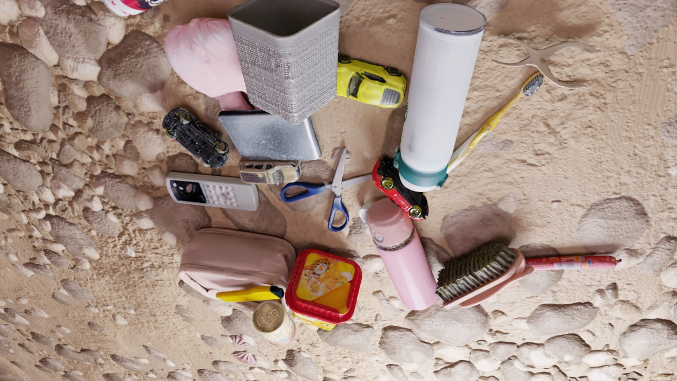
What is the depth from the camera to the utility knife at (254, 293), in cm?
80.2
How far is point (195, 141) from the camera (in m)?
0.678
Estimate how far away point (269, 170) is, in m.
0.689
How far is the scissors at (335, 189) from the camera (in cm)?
72.5
